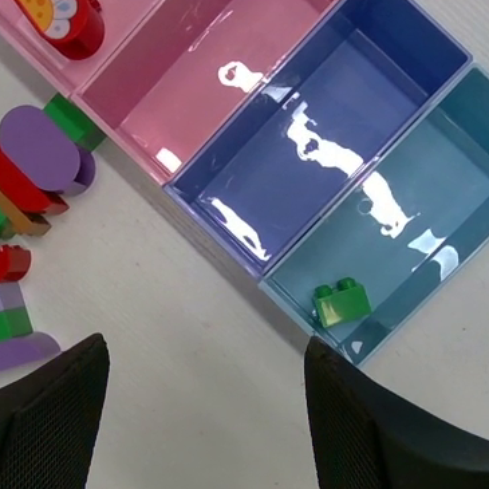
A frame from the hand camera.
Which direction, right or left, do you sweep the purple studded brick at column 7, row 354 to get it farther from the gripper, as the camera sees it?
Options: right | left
left
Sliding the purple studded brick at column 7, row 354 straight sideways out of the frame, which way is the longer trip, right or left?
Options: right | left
right
